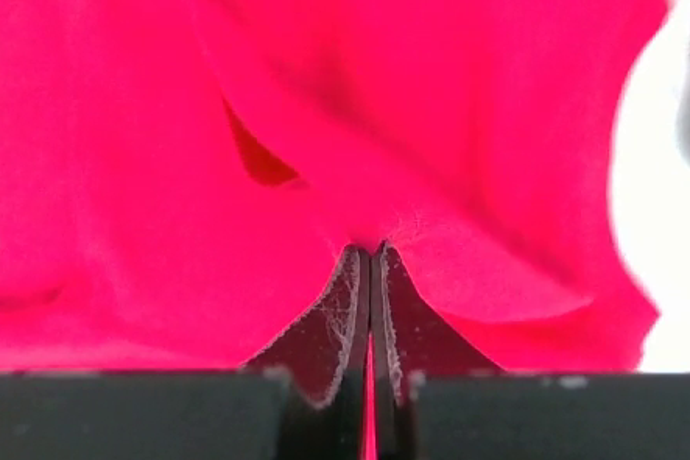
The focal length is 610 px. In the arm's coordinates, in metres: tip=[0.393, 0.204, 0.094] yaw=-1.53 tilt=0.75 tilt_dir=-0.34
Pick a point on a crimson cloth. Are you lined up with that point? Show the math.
Crimson cloth: pixel (206, 46)
Where the gripper would land, going straight down: (305, 200)
Error right in the image ≈ -0.031 m
Error up in the image ≈ 0.053 m
Image right, in the arm's axes = (cos(yaw), sin(yaw)) = (cos(-1.53), sin(-1.53)) = (0.041, -0.999)
Image up, in the arm's axes = (-sin(yaw), cos(yaw)) = (0.999, 0.041)
Move = error right × image right + error up × image up = -0.031 × (0.041, -0.999) + 0.053 × (0.999, 0.041) = (0.052, 0.033) m
Goal = tip + move = (0.393, 0.204) + (0.052, 0.033) = (0.445, 0.237) m
Distance to move = √(0.052² + 0.033²) = 0.062 m
Lined up (within 0.02 m)? 0.062 ≥ 0.02, so no
